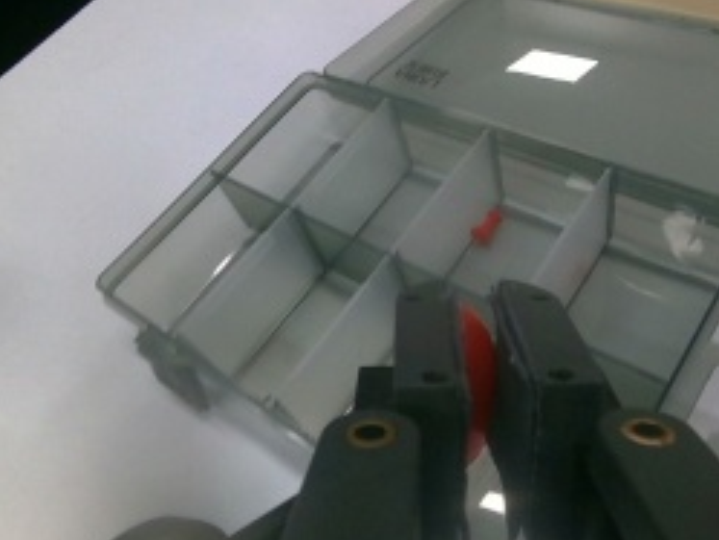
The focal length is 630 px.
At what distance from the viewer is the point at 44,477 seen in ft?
0.834

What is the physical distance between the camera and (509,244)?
0.249 m

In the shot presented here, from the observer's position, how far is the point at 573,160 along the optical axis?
8.50 inches

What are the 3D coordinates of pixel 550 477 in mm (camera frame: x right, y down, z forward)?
(24, 26, 75)

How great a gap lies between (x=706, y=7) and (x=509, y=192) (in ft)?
0.450

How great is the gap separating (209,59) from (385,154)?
0.175 meters

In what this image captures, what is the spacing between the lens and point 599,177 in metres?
0.213

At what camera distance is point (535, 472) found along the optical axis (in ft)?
0.248

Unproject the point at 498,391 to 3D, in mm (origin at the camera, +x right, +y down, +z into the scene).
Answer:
(21, 18, 91)

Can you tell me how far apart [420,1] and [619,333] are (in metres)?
0.236

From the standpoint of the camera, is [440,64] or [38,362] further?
[440,64]

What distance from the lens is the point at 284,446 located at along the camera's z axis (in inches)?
9.05

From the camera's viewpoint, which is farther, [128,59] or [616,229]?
[128,59]

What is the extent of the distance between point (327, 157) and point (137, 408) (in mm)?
144

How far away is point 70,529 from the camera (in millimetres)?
238

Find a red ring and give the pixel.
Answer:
(480,385)

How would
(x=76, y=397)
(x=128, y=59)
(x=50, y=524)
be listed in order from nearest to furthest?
(x=50, y=524)
(x=76, y=397)
(x=128, y=59)

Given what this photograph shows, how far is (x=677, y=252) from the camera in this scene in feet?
0.732
